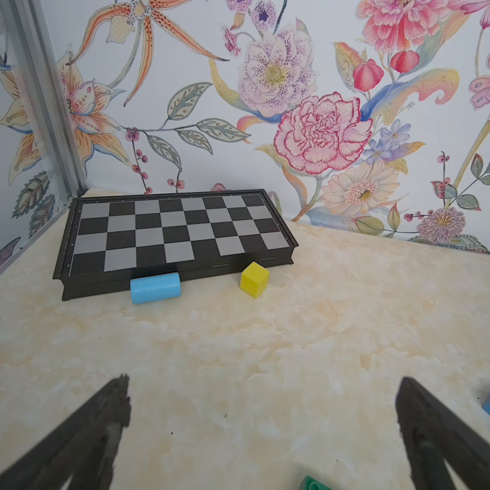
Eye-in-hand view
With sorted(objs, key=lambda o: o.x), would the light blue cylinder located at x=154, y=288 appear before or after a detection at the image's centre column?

Before.

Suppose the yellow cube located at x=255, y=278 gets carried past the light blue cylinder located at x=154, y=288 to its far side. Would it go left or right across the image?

Left.

